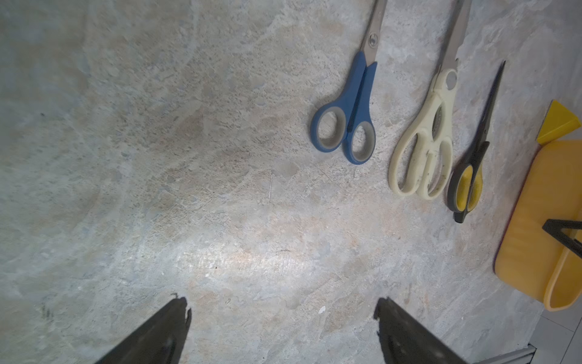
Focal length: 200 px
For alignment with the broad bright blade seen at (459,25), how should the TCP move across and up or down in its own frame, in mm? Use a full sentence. To line the gripper up with the broad bright blade seen at (459,25) in its own frame, it should move 166 millimetres to the right and 131 millimetres up.
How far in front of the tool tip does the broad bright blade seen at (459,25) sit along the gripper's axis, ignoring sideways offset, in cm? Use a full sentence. The broad bright blade seen at (459,25) lies ahead of the gripper tips, along the gripper axis, by 17.5 centimetres.
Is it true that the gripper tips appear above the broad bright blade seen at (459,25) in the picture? No.
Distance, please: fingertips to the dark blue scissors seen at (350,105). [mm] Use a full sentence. The gap from the gripper tips to the dark blue scissors seen at (350,105) is around 143 millimetres.
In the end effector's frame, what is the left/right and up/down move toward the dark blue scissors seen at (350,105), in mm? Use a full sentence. Aligning the claw with the dark blue scissors seen at (350,105) in the end effector's frame takes 54 millimetres to the right and 71 millimetres up.
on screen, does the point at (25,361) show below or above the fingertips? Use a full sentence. The point at (25,361) appears below the fingertips in the image.
